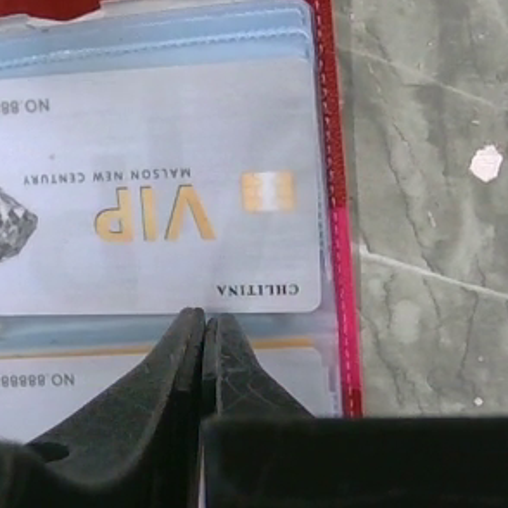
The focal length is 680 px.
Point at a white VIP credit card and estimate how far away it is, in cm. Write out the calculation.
Pixel: (114, 192)
Opposite edges: (122, 71), (139, 311)
Span in pixels = √((139 - 122)² + (311 - 71)²) = 241 px
Real span ≈ 5.4 cm
Depth = focal length × real span / span in pixels = 680 × 5.4 / 241 = 15.2 cm
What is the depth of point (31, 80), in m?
0.15
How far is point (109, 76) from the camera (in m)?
0.15
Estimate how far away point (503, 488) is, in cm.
3.2
